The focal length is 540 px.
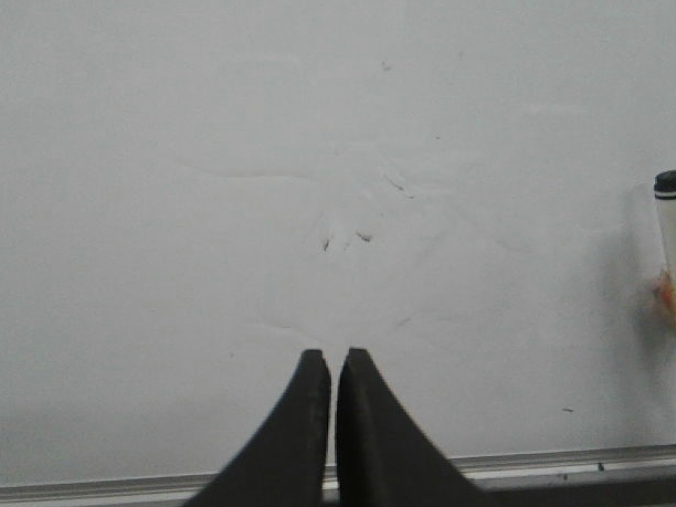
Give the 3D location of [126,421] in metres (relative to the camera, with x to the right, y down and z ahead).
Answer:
(-0.099, 0.079, 0.261)

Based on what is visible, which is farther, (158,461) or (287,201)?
(158,461)

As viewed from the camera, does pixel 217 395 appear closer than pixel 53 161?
No

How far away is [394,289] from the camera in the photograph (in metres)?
0.255

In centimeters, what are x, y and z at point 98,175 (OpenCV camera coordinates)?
(-9.9, -3.2, 22.5)

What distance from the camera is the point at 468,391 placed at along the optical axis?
27.6 centimetres

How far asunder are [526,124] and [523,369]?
0.394 feet

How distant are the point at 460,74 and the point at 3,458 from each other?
0.889 ft

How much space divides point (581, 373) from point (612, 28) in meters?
0.164

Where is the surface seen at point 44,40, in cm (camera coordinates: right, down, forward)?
(-11.2, -8.2, 20.7)

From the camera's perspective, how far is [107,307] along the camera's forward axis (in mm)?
243

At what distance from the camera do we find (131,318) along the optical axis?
24.5 centimetres

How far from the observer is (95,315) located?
0.243m

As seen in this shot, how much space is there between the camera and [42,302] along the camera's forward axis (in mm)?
239

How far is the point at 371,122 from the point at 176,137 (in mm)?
82

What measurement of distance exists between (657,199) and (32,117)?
26.1 centimetres

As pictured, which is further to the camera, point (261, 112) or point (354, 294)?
point (354, 294)

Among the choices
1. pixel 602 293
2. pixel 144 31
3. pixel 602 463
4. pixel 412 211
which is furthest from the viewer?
pixel 602 463

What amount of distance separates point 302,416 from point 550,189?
0.200 meters

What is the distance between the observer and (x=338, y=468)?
106 millimetres

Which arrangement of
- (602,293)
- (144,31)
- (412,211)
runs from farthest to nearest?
(602,293)
(412,211)
(144,31)

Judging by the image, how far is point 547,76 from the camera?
9.21 inches

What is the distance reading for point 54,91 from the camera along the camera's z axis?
0.699 feet
